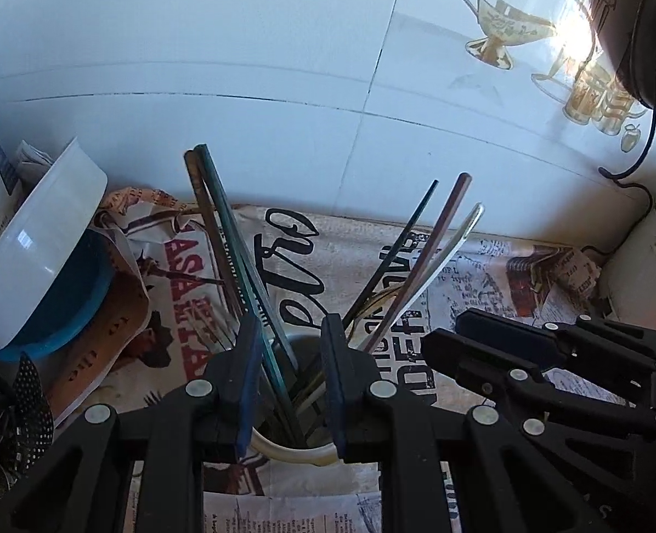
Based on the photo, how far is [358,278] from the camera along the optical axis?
0.381 m

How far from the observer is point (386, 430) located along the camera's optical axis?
74 mm

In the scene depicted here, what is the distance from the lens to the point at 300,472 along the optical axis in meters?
0.245

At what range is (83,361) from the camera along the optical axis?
225 mm

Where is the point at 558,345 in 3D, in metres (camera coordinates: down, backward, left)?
(0.037, -0.122, -0.103)

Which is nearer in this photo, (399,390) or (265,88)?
(399,390)

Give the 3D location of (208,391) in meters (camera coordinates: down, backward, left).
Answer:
(0.032, -0.077, 0.029)

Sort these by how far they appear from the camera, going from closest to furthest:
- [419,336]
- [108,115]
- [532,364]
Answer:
[532,364], [108,115], [419,336]

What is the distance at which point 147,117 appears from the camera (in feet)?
0.806

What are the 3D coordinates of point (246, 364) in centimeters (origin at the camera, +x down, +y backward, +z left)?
(2.8, -9.2, 2.3)

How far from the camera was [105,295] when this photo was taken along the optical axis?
24.0cm

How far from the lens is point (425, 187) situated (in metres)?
0.348

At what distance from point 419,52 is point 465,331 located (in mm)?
218

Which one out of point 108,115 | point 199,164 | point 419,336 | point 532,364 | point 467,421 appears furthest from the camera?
point 419,336

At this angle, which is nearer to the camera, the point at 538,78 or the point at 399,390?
the point at 399,390

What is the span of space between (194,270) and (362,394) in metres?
0.296

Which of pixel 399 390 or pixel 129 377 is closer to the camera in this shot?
pixel 399 390

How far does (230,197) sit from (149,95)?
0.443ft

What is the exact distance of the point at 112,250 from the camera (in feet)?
0.788

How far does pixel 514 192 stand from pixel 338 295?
9.87 inches

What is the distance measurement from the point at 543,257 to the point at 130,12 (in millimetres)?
586

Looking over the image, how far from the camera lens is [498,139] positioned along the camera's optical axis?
0.992 ft

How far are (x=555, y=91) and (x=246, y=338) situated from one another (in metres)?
0.360
